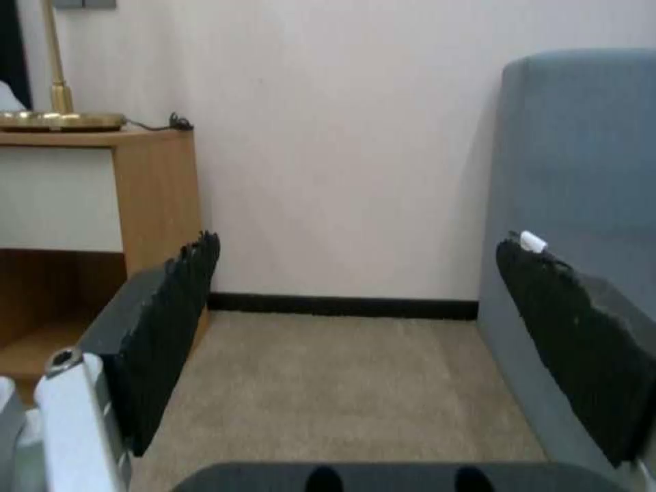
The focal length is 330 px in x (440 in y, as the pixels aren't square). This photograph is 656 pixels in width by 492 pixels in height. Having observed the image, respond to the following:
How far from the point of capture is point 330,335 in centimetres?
96.5

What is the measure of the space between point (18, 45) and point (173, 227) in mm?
643

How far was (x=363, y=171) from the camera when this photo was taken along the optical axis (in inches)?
38.14

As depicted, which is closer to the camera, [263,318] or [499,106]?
[499,106]

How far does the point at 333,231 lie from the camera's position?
100.7cm

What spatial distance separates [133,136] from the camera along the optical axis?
63.9cm

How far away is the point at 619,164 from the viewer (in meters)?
0.75

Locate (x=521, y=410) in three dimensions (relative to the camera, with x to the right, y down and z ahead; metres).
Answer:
(0.426, 0.270, 0.727)

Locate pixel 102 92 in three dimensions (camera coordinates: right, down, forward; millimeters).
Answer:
(-658, -339, 959)

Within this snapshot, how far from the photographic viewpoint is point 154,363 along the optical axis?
8.0cm

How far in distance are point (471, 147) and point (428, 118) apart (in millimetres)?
139

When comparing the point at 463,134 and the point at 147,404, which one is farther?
the point at 463,134

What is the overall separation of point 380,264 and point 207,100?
2.056ft

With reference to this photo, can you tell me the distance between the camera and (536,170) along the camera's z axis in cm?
78.4

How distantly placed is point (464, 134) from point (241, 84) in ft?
2.10

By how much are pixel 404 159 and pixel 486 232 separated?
28.7 cm

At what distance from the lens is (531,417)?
0.68 m

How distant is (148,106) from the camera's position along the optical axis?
96.2 centimetres

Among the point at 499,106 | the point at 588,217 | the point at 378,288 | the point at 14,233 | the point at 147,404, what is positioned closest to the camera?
the point at 147,404

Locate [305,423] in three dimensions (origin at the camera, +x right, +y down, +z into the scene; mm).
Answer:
(-47, 280, 702)

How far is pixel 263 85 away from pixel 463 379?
2.613 ft

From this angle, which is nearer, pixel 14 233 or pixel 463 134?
pixel 14 233

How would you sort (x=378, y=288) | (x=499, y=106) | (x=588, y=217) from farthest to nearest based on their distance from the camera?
(x=378, y=288)
(x=499, y=106)
(x=588, y=217)
